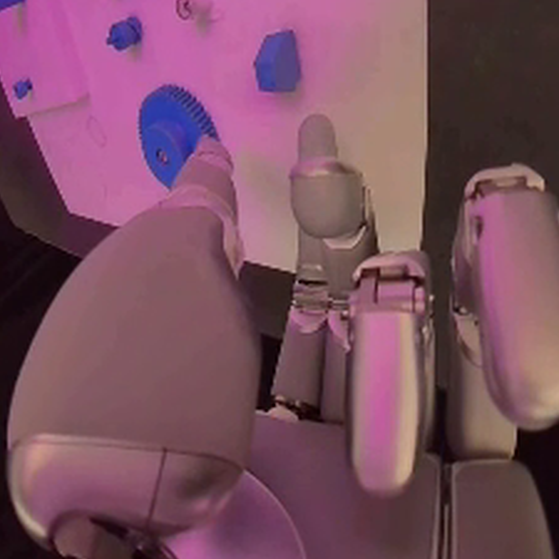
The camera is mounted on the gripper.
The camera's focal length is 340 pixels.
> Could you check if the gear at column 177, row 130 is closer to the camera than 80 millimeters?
No.
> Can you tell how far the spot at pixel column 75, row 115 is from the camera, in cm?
Roughly 24.0 centimeters.
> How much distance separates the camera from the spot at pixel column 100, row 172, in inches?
Roughly 10.6 inches.
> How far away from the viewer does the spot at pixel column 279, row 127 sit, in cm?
Roughly 16.7 centimeters.
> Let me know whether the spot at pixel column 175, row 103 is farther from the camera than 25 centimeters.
No.
